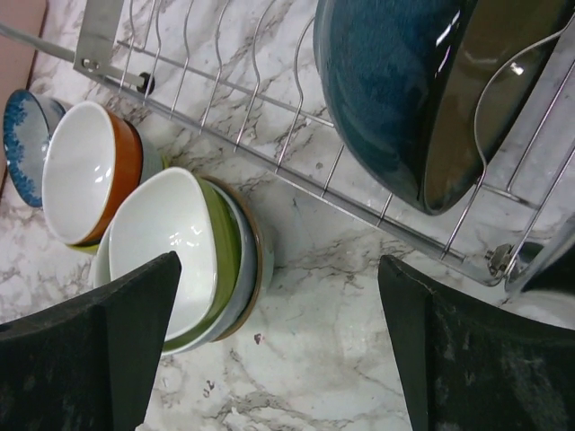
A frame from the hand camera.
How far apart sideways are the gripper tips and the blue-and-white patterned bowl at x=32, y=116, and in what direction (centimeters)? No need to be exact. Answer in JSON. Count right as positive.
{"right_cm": -28}
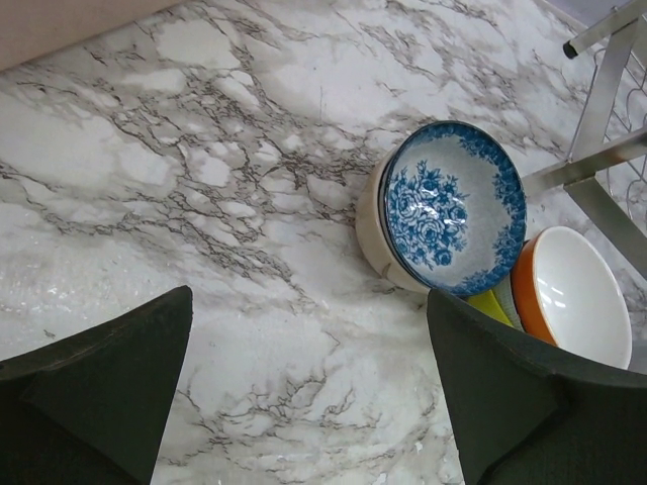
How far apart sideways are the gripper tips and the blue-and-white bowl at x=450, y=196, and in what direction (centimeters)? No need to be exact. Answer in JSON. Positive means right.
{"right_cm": 11}
